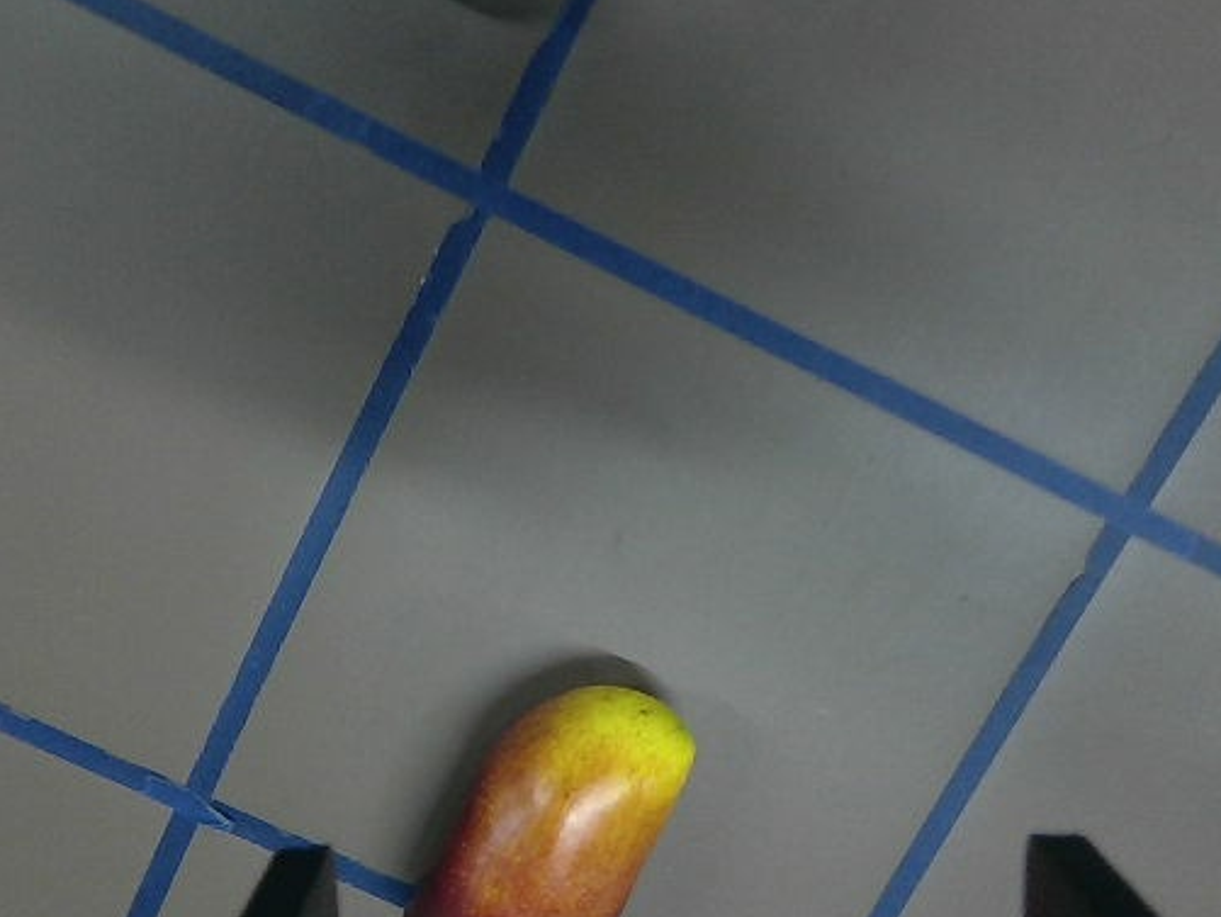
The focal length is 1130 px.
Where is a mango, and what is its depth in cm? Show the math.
Position in the image: (516, 908)
Endpoints: (467, 804), (630, 890)
Apparent size = sqrt((630 - 467)^2 + (890 - 804)^2) = 184 px
True size: about 5.8 cm
Depth = focal length * true size / apparent size = 1130 * 5.8 / 184 = 35.6 cm
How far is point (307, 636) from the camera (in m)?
0.38
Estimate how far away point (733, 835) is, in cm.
39.8
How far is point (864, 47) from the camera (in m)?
0.35
